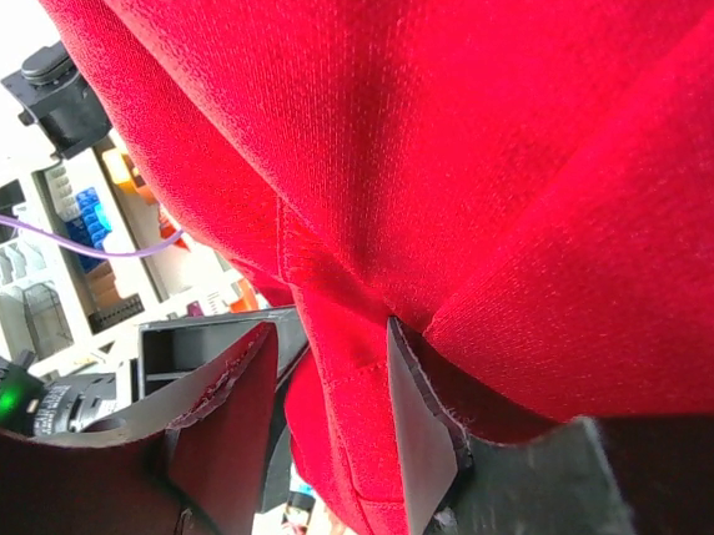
### I want to know how far the point at x=97, y=188 is from the camera. Give it in m. Digits only.
3.538

### Taking depth into account, what's the distance between the point at x=423, y=462 and the point at x=151, y=440? Give it in m. Digits only.
0.041

### The point at x=151, y=440 vs the point at x=435, y=387: is the first one nearer the camera? (yes/no)
Yes

### Relative to the camera, is the point at x=423, y=462 farther off than the point at x=26, y=286? (yes/no)
No

### Along the viewing direction, how far away is the point at x=251, y=518? Give it in m. Digits only.
0.104

### What's the depth of the point at x=413, y=457 in this frame? Give it in m. Digits only.
0.090

### Between the point at x=26, y=286 and the point at x=413, y=457, what's the distance? Give it in m. Digits only.
3.072

### In three-dimensional space, how far apart are the point at x=251, y=518 and the point at x=435, y=387? Give it in m. Digits only.
0.050

